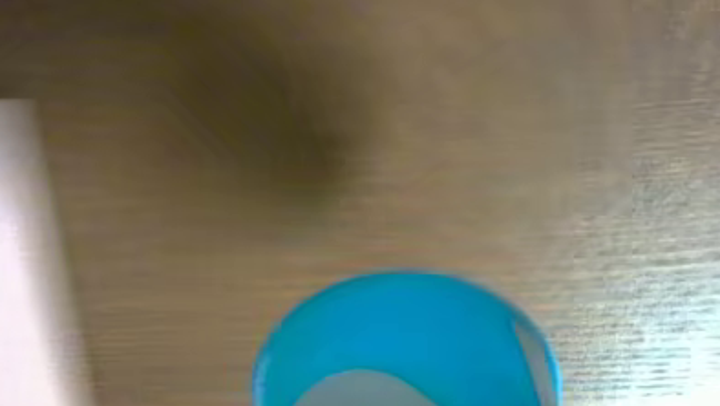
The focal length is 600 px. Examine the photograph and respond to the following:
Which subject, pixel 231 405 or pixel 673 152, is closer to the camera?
pixel 673 152

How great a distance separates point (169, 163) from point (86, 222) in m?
0.03

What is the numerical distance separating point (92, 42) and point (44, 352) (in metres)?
0.10

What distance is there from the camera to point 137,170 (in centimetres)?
18.5

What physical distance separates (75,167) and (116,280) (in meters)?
0.04

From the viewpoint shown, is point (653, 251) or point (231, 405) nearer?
point (653, 251)

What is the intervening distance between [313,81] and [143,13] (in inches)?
2.03

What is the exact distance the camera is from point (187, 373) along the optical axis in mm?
197

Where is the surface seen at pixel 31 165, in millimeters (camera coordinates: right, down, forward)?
(-100, -11, 189)

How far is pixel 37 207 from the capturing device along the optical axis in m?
0.19

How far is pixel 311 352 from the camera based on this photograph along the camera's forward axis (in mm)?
77

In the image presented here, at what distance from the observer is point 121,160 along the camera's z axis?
0.18 m

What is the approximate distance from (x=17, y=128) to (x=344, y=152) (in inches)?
3.95

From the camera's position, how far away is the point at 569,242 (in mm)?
171

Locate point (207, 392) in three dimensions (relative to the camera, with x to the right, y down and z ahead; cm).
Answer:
(-5.1, 6.4, 19.7)

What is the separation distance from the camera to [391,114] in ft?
0.56

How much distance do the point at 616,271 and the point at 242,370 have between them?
0.12 meters

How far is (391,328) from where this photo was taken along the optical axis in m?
0.07

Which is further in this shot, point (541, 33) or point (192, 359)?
point (192, 359)

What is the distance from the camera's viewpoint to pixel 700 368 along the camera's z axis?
0.17 m

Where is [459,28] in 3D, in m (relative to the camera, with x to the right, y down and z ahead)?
(0.027, -0.047, 0.164)
